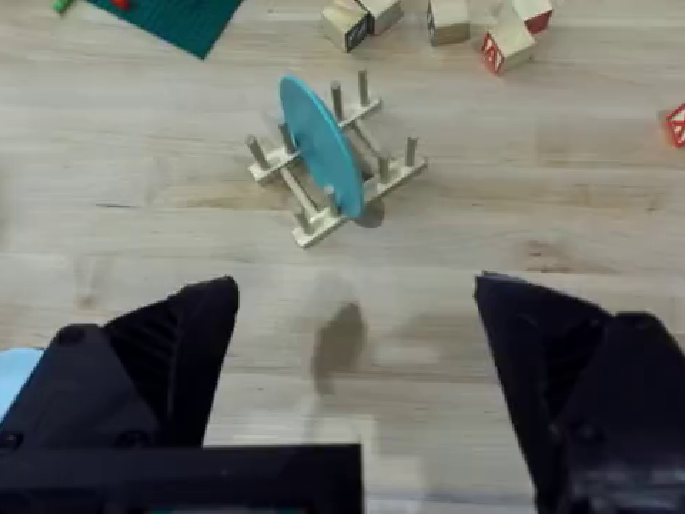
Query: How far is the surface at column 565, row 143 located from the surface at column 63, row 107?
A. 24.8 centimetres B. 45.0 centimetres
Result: B
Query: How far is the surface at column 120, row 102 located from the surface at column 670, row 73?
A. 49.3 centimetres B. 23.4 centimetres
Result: A
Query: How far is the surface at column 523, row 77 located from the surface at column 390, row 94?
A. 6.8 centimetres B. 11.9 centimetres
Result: B
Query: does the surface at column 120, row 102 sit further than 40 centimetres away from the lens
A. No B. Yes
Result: B
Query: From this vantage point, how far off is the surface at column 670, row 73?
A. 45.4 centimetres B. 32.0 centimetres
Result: A
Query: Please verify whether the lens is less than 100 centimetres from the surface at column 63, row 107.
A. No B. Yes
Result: B
